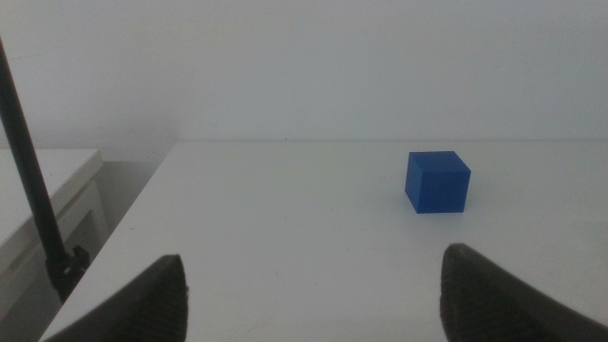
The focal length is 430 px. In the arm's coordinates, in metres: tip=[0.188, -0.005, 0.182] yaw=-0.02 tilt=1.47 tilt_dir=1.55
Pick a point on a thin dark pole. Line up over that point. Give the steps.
Thin dark pole: pixel (34, 190)
Going straight down, the gripper lands: below the image
Offset right in the image: about -0.272 m
Offset up in the image: about 0.285 m
Image right, in the arm's axes = (cos(yaw), sin(yaw)) = (cos(-0.02), sin(-0.02)) = (1.000, -0.020)
Image up, in the arm's axes = (-sin(yaw), cos(yaw)) = (0.020, 1.000)
Move = offset right * image right + offset up * image up = -0.272 * (1.000, -0.020) + 0.285 * (0.020, 1.000) = (-0.266, 0.290) m
Goal = tip + move = (0.188, -0.005) + (-0.266, 0.290) = (-0.078, 0.285) m
Length of the move = sqrt((-0.266)^2 + 0.290^2) = 0.394 m
Already lined up (within 0.02 m)? 0.394 >= 0.02, so no
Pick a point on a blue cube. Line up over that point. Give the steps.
Blue cube: pixel (437, 182)
Going straight down, the gripper lands: below the image
Offset right in the image: about 0.136 m
Offset up in the image: about 0.301 m
Image right, in the arm's axes = (cos(yaw), sin(yaw)) = (cos(-0.02), sin(-0.02)) = (1.000, -0.020)
Image up, in the arm's axes = (-sin(yaw), cos(yaw)) = (0.020, 1.000)
Move = offset right * image right + offset up * image up = 0.136 * (1.000, -0.020) + 0.301 * (0.020, 1.000) = (0.142, 0.298) m
Goal = tip + move = (0.188, -0.005) + (0.142, 0.298) = (0.330, 0.293) m
Length of the move = sqrt(0.142^2 + 0.298^2) = 0.330 m
Already lined up (within 0.02 m)? 0.330 >= 0.02, so no
